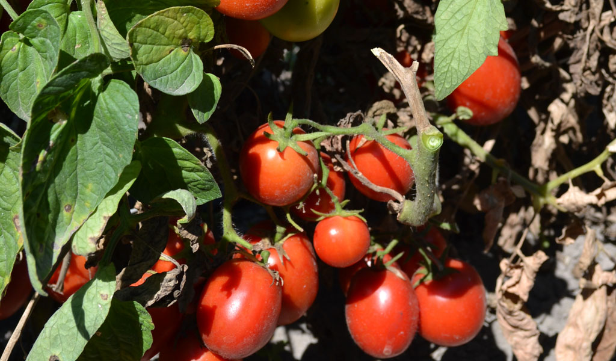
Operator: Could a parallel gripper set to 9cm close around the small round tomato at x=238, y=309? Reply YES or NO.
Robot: YES
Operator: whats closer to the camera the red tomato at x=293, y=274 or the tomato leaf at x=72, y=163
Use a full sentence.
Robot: Between the red tomato at x=293, y=274 and the tomato leaf at x=72, y=163, the lens is nearest to the tomato leaf.
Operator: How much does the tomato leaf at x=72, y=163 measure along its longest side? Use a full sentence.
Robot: In real life, the tomato leaf at x=72, y=163 is about 11.4cm long.
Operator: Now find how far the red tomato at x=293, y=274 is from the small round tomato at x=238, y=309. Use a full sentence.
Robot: The distance of the small round tomato at x=238, y=309 from the red tomato at x=293, y=274 is about 5.3cm.
